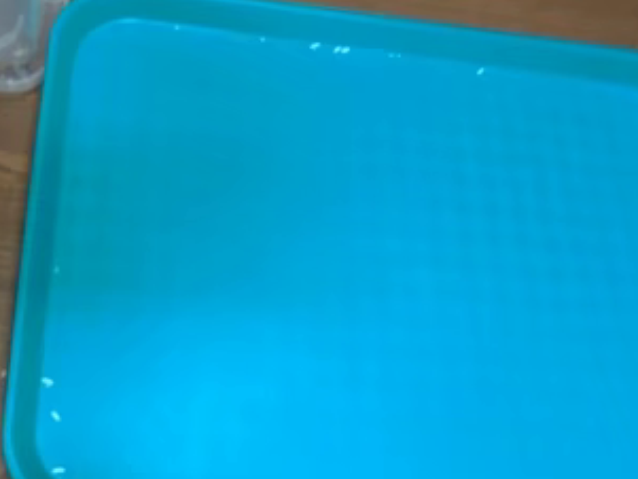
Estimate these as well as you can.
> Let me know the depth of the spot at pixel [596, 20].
I'd say 20.5 inches.
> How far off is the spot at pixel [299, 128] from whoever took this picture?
Approximately 16.1 inches.
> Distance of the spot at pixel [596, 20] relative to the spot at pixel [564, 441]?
Best guess: 11.5 inches.
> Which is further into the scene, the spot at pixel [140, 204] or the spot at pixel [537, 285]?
My answer is the spot at pixel [537, 285].
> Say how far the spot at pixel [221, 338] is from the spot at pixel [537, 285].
My estimate is 7.3 inches.
